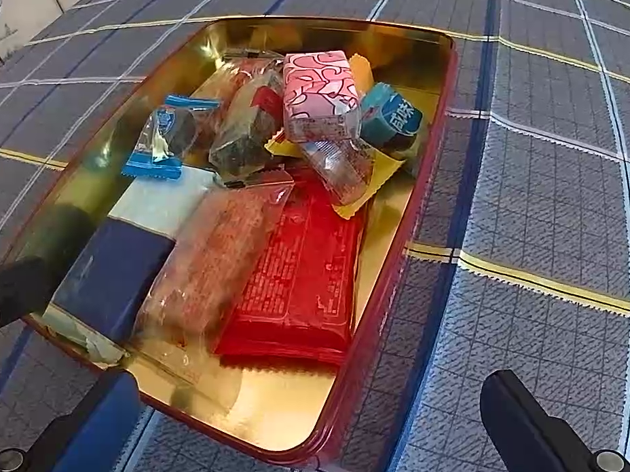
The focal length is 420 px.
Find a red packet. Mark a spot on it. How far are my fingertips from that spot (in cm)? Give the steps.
Where the fingertips would meet: pixel (311, 367), depth ~ 12.9 cm
Red packet: pixel (297, 305), depth ~ 17.4 cm
Ahead = object depth - fingertip depth = 17.4 - 12.9 = 4.5 cm
Right of the fingertips ~ -0.6 cm
Down from the fingertips ~ -1.4 cm
Distance = sqrt(ahead**2 + right**2 + down**2) = sqrt(4.5**2 + (-0.6)**2 + (-1.4)**2) = 4.8 cm
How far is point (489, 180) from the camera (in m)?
0.213
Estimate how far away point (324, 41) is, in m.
0.254
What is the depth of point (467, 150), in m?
0.227
